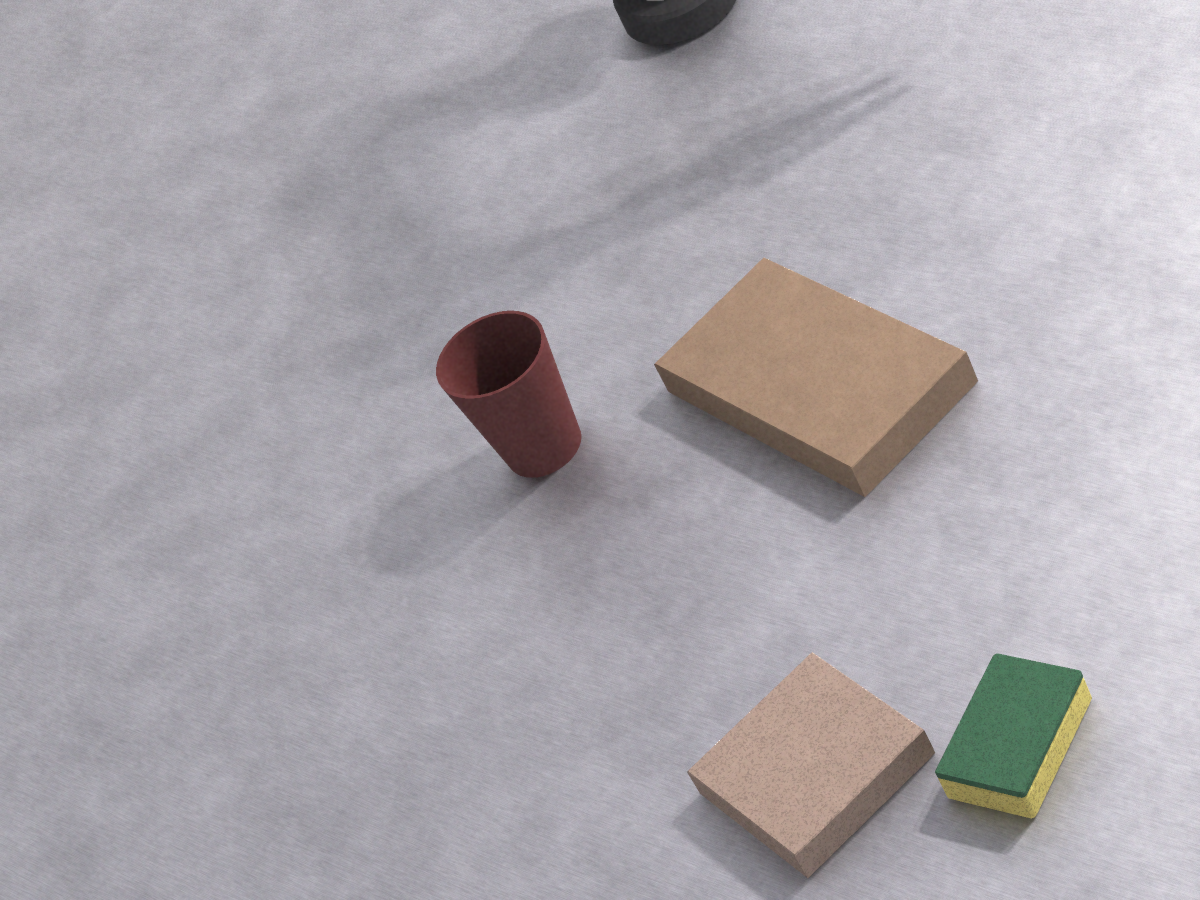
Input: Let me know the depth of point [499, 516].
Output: 2.13 m
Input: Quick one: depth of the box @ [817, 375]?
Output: 2.05 m
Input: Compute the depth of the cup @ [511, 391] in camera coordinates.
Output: 2.06 m
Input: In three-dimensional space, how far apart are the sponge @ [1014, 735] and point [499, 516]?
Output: 0.52 m
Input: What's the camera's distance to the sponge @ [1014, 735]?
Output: 1.77 m
